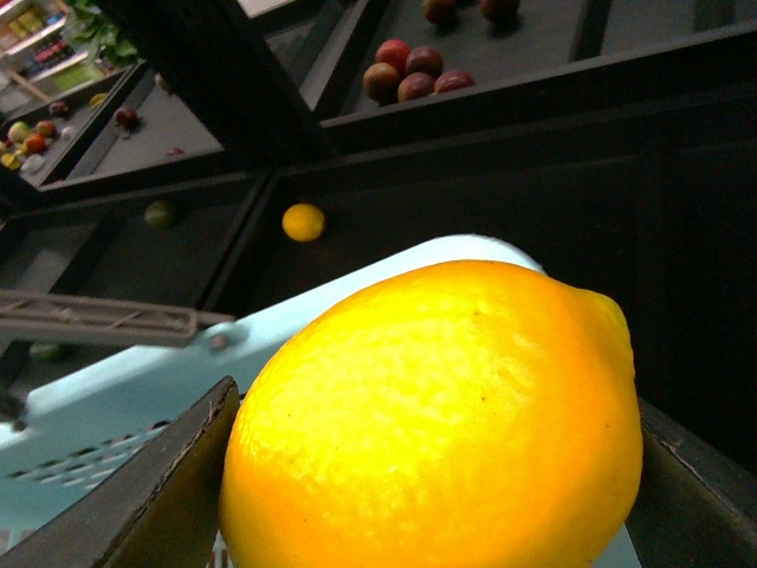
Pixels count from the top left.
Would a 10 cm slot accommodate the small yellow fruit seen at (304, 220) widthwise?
Yes

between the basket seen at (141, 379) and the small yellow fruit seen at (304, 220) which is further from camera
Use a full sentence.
Looking at the basket seen at (141, 379) and the small yellow fruit seen at (304, 220), the one further back is the small yellow fruit.

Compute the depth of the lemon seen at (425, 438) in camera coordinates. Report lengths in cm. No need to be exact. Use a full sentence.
From the viewpoint of this photo, the lemon seen at (425, 438) is 6 cm away.

